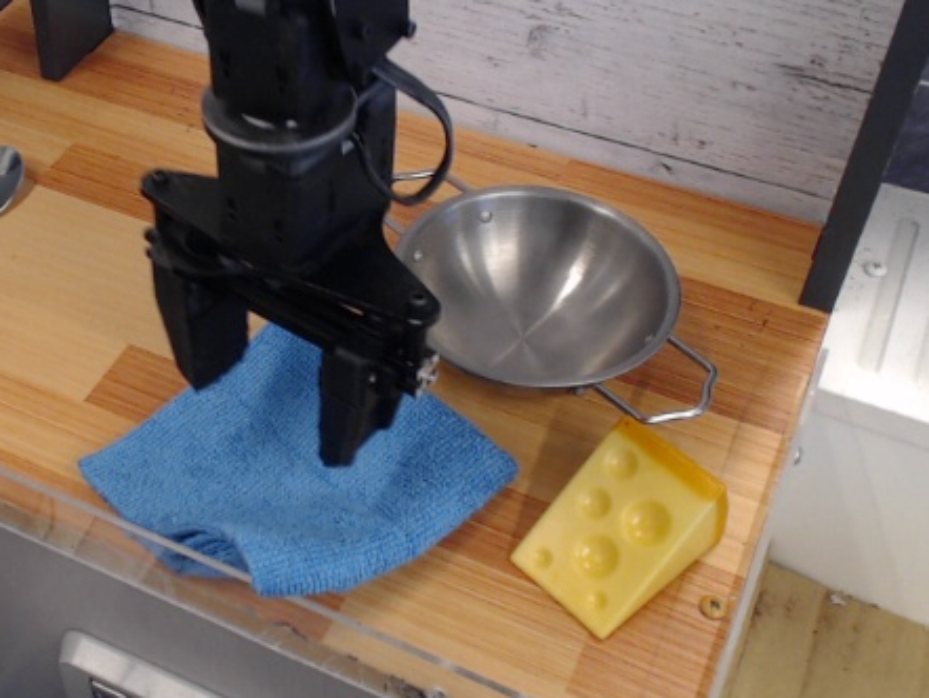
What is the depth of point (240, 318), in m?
0.408
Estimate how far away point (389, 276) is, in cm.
34.4
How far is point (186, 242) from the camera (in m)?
0.378
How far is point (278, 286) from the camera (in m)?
0.369
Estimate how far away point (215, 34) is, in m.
0.312
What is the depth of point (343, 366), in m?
0.345
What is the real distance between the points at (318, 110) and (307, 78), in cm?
1.3
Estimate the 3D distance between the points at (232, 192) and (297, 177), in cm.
2.5
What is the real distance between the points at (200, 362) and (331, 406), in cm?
5.8
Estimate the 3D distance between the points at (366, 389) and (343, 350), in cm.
1.3
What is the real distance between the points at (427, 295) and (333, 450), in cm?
6.1
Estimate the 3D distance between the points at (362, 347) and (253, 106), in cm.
7.2
